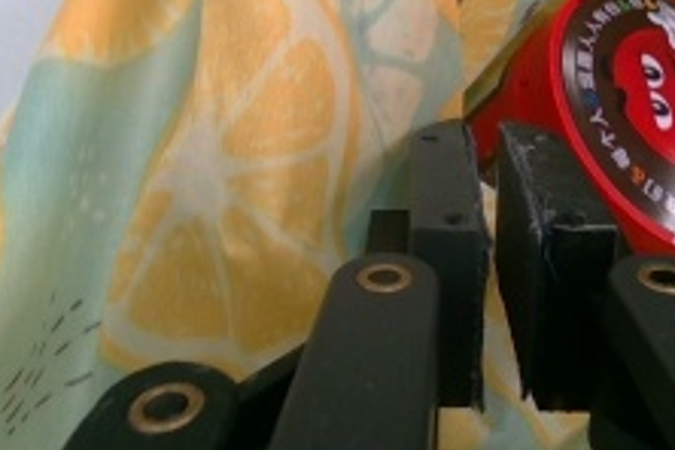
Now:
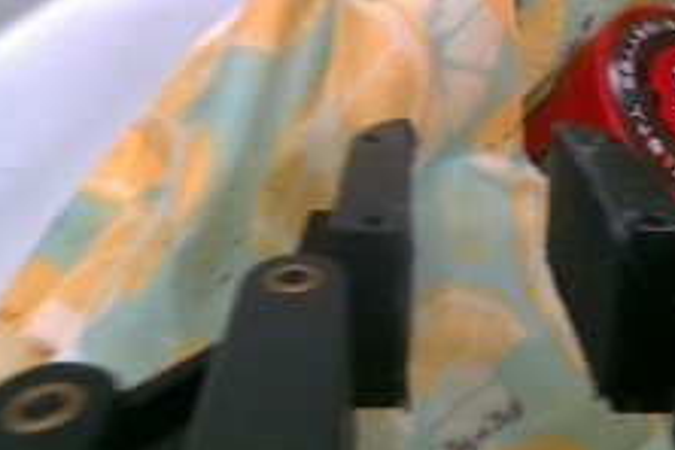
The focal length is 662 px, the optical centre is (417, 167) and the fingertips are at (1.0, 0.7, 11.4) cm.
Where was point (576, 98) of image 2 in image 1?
[525, 97]
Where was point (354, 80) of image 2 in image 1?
[240, 84]
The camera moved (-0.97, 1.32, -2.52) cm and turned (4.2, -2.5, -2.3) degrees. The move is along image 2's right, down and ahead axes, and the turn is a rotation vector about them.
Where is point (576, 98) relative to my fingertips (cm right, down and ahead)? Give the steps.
Same point in image 1: (525, 97)
Lens distortion: small
Corrected for the turn = (525, 97) rotated by (-4.2, 2.5, 2.3) degrees = (556, 150)
Disparity in y = 150 - 98 = 52 px
Pixels from centre = 150 - 167 = -17 px
Depth = (focal length × move down - pixels from centre × move ahead) / disparity = (662 × 1.32 - (-17) × (-2.52)) / 52 = (873.84 - 42.84) / 52 = 831 / 52 = 16.0 cm
Right of the camera = (x - centre x) × depth / focal length = (576 - 417) × 16.0 / 662 = 3.8 cm
Down from the camera = (y - centre y) × depth / focal length = (98 - 167) × 16.0 / 662 = -1.7 cm
From the fingertips = (right, down, depth) - fingertips = (3.8, -1.7, 16.0) - (1.0, 0.7, 11.4) = (2.8, -2.4, 4.6) cm
Would closing now pinch that exact spot? no
